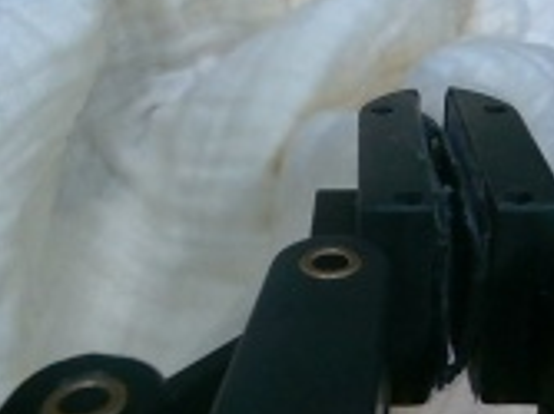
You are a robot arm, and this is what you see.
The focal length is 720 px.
Could you work out the distance between the spot at pixel x=38, y=349 and the spot at pixel x=131, y=233?
a) 0.16 meters b) 0.05 meters c) 0.09 meters d) 0.03 meters
Answer:
d
Which is closer to where the photo was taken from, the spot at pixel x=373, y=329 or the spot at pixel x=223, y=306?
a) the spot at pixel x=223, y=306 b) the spot at pixel x=373, y=329
Answer:
b
Do you think the spot at pixel x=38, y=349 or the spot at pixel x=549, y=296 is closer to the camera?
a) the spot at pixel x=38, y=349 b) the spot at pixel x=549, y=296
Answer:
b
As seen in the photo, which lies farther from the camera: the spot at pixel x=131, y=233 or the spot at pixel x=263, y=336?
a) the spot at pixel x=263, y=336 b) the spot at pixel x=131, y=233
Answer:
b
If I'm looking through this camera, how far away is the spot at pixel x=91, y=263?
a) 0.25 meters b) 0.41 meters c) 0.69 meters d) 0.15 meters
Answer:
d
